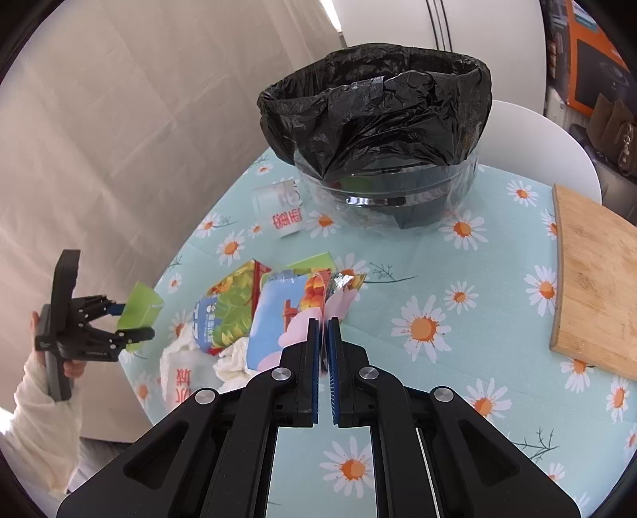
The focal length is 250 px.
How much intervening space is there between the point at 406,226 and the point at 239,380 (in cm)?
23.4

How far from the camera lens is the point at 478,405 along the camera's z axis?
6.30 inches

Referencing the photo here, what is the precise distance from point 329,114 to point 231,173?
2.151 feet

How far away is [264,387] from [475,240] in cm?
27.9

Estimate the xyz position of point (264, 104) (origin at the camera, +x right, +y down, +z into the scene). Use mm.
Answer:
(-49, -151, 191)

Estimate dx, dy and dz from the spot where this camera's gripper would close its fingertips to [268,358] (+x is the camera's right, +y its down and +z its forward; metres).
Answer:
(-0.029, 0.016, 0.001)

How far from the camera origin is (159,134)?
0.467 meters

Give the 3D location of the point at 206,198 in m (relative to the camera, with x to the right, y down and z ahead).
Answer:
(-0.330, -0.198, 0.661)

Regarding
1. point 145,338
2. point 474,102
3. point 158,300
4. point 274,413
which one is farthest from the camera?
point 158,300

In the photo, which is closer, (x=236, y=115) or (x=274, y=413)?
(x=274, y=413)

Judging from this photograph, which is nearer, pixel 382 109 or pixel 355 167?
pixel 382 109

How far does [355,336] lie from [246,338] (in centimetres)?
11.3

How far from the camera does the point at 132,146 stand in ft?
1.381

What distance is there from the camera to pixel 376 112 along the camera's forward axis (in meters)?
0.123

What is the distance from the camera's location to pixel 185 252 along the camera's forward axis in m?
0.422

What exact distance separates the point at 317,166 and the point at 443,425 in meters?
0.199

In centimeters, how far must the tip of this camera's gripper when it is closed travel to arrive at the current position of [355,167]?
11.4

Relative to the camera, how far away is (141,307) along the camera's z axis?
0.844 ft

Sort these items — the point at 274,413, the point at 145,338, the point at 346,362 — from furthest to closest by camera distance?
the point at 145,338 → the point at 346,362 → the point at 274,413

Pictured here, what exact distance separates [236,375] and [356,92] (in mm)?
265

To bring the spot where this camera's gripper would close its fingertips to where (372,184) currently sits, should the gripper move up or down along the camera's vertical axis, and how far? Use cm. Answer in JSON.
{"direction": "up", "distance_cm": 10.6}

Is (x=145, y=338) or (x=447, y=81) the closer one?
(x=447, y=81)

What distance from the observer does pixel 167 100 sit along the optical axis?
0.441m

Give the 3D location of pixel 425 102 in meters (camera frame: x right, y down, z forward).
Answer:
(0.066, -0.100, 0.115)

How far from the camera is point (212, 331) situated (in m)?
0.257

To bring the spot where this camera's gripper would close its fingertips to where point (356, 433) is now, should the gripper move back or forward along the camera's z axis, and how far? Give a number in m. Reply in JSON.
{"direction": "forward", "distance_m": 0.057}

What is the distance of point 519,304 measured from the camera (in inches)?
7.49
